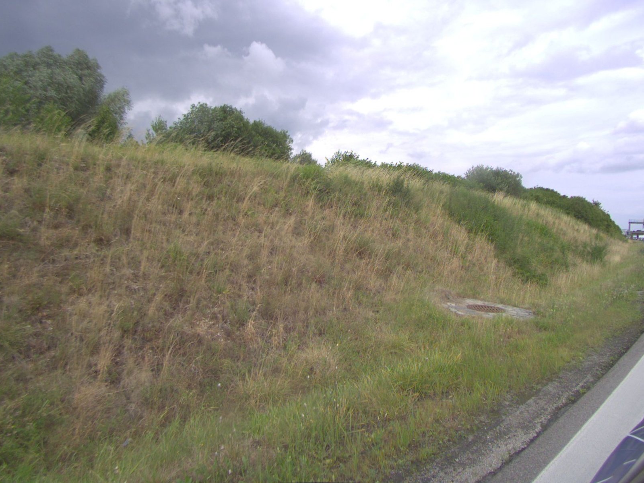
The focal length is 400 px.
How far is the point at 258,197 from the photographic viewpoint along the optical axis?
979 centimetres

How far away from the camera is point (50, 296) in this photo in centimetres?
497

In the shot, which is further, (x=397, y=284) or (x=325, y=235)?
(x=325, y=235)

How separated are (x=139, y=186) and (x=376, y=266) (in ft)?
17.5

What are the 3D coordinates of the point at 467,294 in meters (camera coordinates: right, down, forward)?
(3.48, 1.20, 9.56)

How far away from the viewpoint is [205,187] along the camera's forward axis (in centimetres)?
903

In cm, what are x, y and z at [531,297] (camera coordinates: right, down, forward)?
(539, 138, 1035)

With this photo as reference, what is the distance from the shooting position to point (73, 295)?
525 cm

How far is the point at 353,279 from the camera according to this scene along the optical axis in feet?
27.5

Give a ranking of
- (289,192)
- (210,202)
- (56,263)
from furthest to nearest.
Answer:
(289,192), (210,202), (56,263)

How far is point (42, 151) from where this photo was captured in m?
7.33

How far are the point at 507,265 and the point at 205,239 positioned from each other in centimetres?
1119

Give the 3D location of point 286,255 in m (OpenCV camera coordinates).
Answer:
(-0.73, 0.28, 8.24)

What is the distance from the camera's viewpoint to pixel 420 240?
12.0 m

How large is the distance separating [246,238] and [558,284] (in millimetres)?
11577

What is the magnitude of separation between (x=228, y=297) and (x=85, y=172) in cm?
384

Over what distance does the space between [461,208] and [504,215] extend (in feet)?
11.3

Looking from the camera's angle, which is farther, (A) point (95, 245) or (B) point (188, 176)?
(B) point (188, 176)

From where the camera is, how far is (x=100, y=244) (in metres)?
6.19

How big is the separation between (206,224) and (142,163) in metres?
2.51

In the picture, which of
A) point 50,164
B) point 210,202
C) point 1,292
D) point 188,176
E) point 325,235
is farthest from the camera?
point 325,235

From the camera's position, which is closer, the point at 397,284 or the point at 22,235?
the point at 22,235

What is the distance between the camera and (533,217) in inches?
1012
